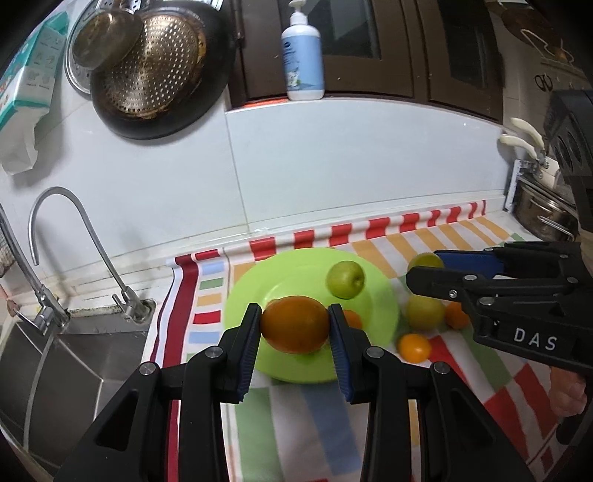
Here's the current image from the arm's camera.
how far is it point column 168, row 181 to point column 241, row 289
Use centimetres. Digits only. 20.3
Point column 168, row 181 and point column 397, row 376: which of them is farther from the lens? point column 168, row 181
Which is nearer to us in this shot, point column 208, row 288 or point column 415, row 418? point column 415, row 418
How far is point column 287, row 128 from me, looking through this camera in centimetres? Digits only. 29.9
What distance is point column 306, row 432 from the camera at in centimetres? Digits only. 16.2
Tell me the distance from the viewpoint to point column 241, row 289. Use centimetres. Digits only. 31.1
